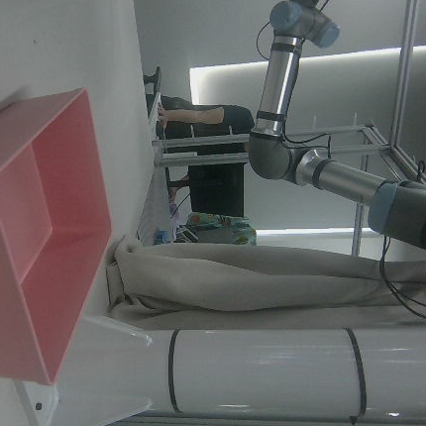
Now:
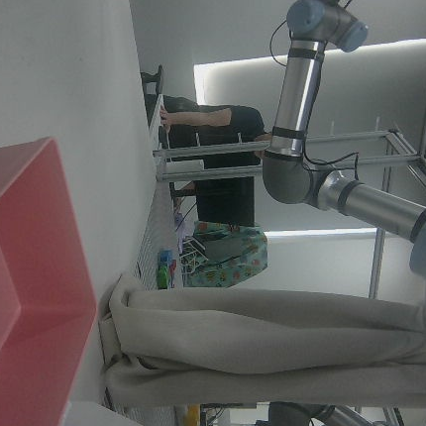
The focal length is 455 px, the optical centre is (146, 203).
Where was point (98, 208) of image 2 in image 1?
[107, 173]
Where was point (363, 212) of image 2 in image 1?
[334, 186]
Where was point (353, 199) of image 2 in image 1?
[325, 175]
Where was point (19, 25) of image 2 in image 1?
[52, 10]
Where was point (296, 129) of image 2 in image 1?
[277, 112]
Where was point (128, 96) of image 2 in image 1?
[131, 84]
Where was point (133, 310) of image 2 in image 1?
[135, 256]
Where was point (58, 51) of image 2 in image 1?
[79, 35]
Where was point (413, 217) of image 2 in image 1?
[374, 187]
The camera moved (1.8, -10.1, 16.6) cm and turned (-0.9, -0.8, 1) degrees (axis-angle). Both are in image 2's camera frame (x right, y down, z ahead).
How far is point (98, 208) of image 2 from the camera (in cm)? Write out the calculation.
In image 1: (107, 173)
Lens distortion: small
Corrected for the turn = (107, 173) rotated by (0.9, 0.8, -1) degrees = (113, 166)
Disparity in y = 166 - 208 = -42 px
Pixels from centre = 166 - 203 = -37 px
Depth = (focal length * move down - pixels from centre * move ahead) / disparity = (455 * (-10.1) - (-37) * 16.6) / (-42) = (-4595.5 - (-614.2)) / (-42) = -3981.3 / (-42) = 94.8 cm
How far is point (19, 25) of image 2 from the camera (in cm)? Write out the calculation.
In image 1: (52, 10)
Lens distortion: small
Corrected for the turn = (52, 10) rotated by (0.9, 0.8, -1) degrees = (55, 4)
Disparity in x = 55 - 19 = 36 px
Pixels from centre = 55 - 146 = -91 px
Depth = (focal length * move right - pixels from centre * move ahead) / disparity = (455 * 1.8 - (-91) * 16.6) / 36 = (819 - (-1510.6)) / 36 = 2329.6 / 36 = 64.7 cm
